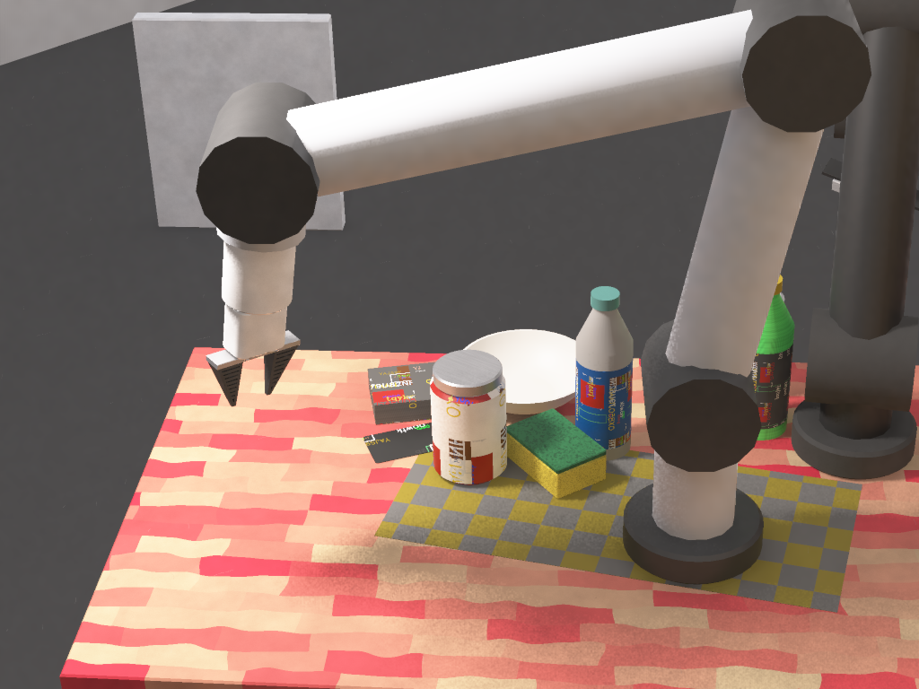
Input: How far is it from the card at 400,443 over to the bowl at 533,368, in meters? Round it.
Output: 0.2 m
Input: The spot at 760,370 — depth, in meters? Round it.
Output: 1.9 m
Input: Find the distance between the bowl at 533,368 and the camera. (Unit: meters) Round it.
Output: 2.1 m
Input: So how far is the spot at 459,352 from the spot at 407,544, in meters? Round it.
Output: 0.2 m
